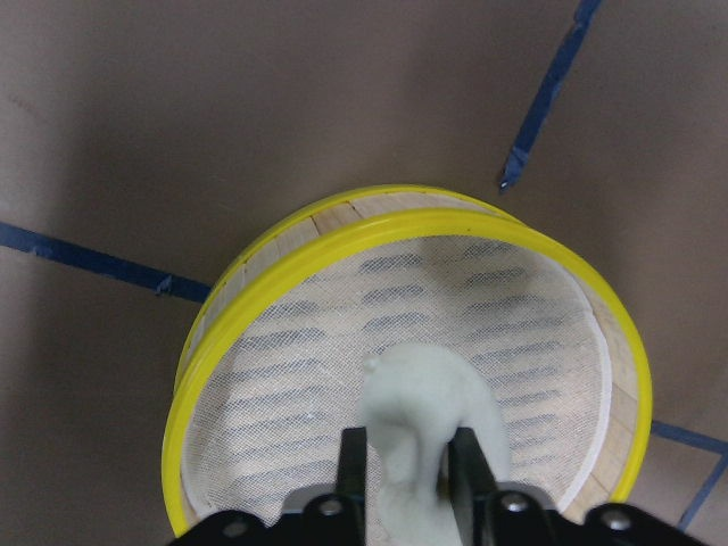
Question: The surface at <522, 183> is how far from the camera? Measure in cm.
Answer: 27 cm.

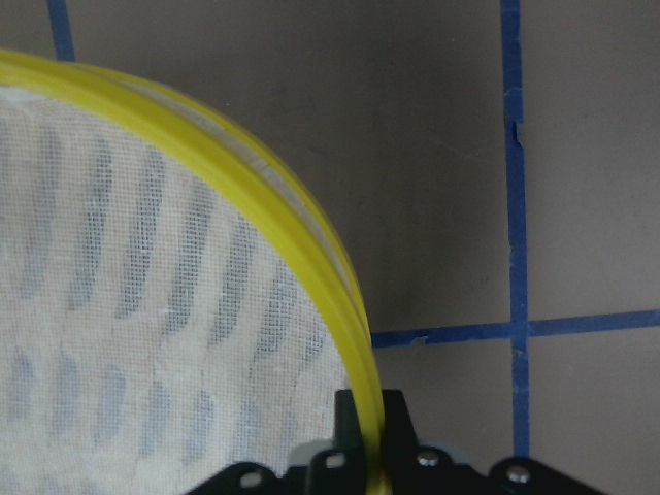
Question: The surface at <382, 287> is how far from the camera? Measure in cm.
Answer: 28 cm.

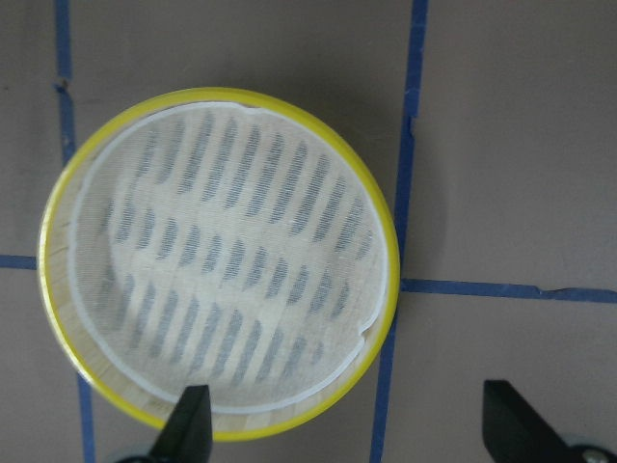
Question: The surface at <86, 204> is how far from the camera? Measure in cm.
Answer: 29 cm.

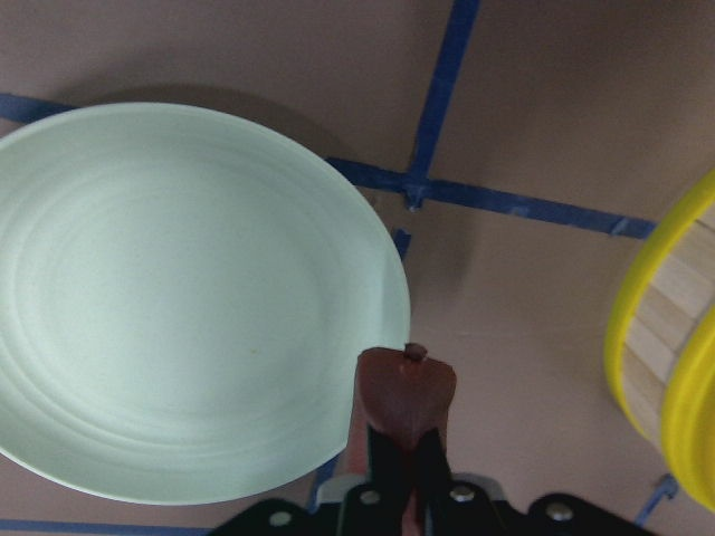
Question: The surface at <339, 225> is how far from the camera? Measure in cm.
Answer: 22 cm.

